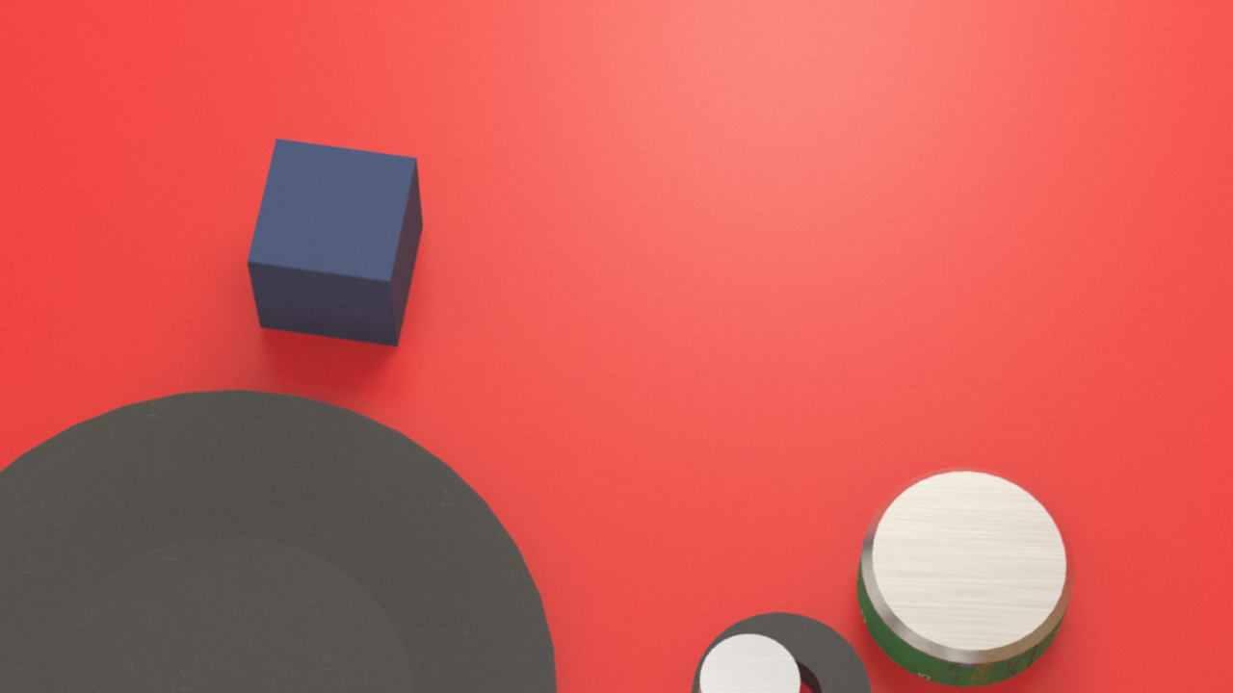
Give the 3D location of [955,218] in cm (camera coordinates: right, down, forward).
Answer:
(14.6, -5.5, 136.3)

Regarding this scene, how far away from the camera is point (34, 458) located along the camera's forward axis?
1282 millimetres

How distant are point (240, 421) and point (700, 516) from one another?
0.634 ft

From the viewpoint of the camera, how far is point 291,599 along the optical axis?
1277 millimetres

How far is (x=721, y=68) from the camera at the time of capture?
1396 millimetres

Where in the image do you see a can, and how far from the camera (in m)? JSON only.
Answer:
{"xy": [964, 577], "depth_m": 1.250}

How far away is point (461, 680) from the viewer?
1.255 meters

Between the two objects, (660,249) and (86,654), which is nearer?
(86,654)

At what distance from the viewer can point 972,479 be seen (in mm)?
1269

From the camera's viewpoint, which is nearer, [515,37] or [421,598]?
[421,598]

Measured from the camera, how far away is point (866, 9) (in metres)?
1.411

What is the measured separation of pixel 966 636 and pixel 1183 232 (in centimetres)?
23.1

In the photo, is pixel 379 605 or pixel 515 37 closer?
pixel 379 605

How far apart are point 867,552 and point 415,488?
7.29 inches

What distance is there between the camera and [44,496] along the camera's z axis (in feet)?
4.203

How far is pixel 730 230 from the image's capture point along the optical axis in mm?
1360

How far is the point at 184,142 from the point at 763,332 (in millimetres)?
267

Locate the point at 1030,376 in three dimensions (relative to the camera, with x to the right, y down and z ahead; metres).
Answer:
(0.174, 0.013, 1.329)
